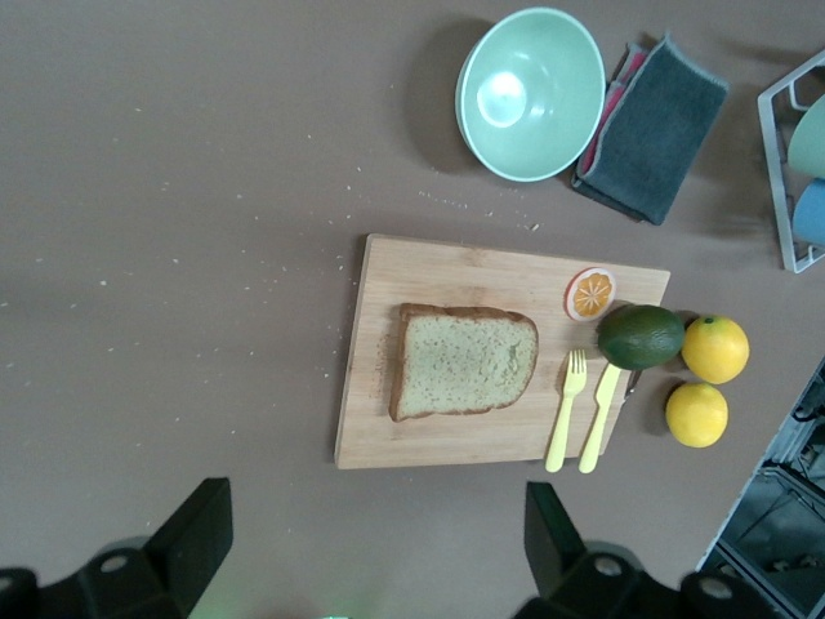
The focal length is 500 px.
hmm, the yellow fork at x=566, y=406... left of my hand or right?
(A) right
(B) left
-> (A)
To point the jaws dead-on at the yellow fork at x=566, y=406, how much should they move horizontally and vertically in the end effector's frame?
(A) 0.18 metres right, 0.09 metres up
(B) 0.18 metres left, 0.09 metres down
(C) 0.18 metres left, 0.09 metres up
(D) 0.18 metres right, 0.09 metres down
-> (D)
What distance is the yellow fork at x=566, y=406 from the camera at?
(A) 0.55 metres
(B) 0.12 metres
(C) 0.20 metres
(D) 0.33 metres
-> (A)
